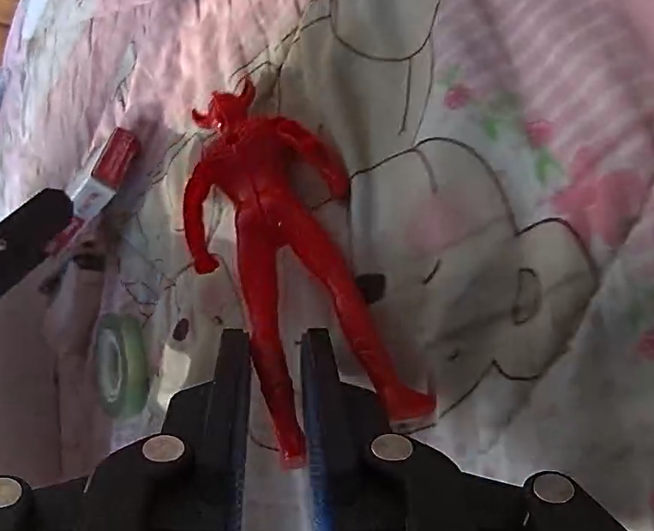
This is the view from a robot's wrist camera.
Q1. Looking at this photo, what's the depth of pixel (526,436)? Report lengths in m. Answer in JSON.
A1. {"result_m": 0.094}

Q2. Range to pixel (637,475)? Report lengths in m. Answer in JSON.
A2. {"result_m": 0.076}

Q3. Report the point-to-point distance between pixel (526,436) and pixel (442,8). Report lengths in m. Answer in JSON.
A3. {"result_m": 0.096}

Q4. Quick one: depth of pixel (578,78)? Report lengths in m. Answer in JSON.
A4. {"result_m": 0.089}

Q5. If I drew a straight line from pixel (637,475) to pixel (578,78), how long would it be? Report lengths in m. Answer in JSON.
A5. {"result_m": 0.074}

Q6. What's the depth to pixel (331,486)? Report lengths in m. Answer in JSON.
A6. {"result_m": 0.076}

Q7. For the log: distance between pixel (331,486) and pixel (4,47)? Report lengths in m. Answer in JSON.
A7. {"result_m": 0.766}

